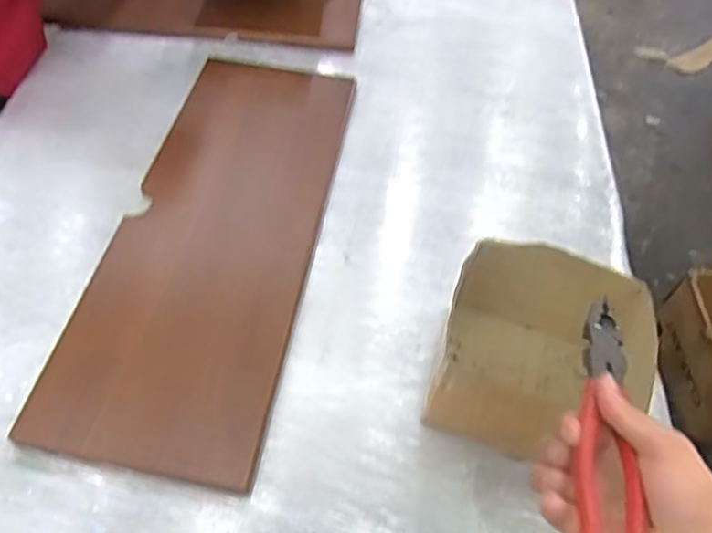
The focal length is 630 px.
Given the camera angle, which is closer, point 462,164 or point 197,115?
point 197,115

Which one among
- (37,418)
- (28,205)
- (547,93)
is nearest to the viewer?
(37,418)

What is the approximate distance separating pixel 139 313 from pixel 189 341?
89 millimetres

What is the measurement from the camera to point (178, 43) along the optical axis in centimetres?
143.4

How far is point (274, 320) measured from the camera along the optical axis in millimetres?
1029

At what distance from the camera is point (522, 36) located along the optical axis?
1627 millimetres

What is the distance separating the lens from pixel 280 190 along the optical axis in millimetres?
1165

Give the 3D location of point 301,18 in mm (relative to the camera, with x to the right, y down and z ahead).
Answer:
(-146, -659, 1660)

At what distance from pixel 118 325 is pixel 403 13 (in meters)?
1.054

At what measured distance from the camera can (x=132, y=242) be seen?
103.2cm

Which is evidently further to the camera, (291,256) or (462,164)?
(462,164)

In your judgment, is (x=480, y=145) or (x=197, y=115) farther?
(x=480, y=145)

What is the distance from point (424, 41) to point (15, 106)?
965 millimetres

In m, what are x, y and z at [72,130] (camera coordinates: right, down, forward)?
(-0.579, -0.280, 1.248)

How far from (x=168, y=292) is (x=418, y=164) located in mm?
859

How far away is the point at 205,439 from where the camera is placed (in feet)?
2.881

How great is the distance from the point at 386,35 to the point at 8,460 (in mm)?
1226

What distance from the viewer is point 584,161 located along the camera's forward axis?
167.5 cm

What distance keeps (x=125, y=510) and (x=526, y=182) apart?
127.9cm

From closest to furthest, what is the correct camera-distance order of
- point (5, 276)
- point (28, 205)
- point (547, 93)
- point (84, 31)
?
point (5, 276) < point (28, 205) < point (84, 31) < point (547, 93)

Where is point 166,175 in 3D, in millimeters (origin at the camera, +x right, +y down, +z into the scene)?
(-350, -168, 1141)

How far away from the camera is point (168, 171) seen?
114.8 cm

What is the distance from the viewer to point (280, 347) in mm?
1001
